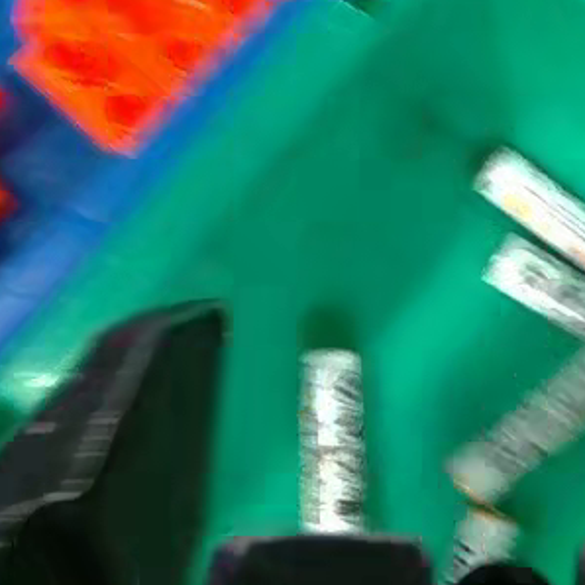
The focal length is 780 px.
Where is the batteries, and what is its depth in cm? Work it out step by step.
Location: (562, 222)
Opposite edges: (550, 248), (584, 203)
Apparent size = √((584 − 550)² + (248 − 203)²) = 56 px
True size ≈ 1.5 cm
Distance = focal length × true size / apparent size = 780 × 1.5 / 56 = 20.9 cm
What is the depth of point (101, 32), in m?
0.169
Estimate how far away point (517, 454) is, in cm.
19.7
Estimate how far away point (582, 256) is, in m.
0.201
